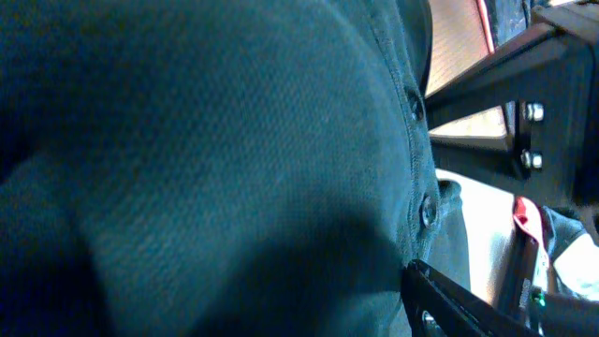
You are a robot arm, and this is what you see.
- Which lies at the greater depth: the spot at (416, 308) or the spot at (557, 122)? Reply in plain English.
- My answer is the spot at (557, 122).
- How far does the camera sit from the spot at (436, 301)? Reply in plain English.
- Looks like 0.076 meters.
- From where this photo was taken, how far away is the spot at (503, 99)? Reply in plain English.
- Maybe 0.117 meters.
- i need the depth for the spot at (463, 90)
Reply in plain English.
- 0.124 meters or so.
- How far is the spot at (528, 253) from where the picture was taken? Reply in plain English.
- Depth: 0.391 meters.
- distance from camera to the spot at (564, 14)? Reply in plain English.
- Roughly 0.120 meters from the viewpoint.
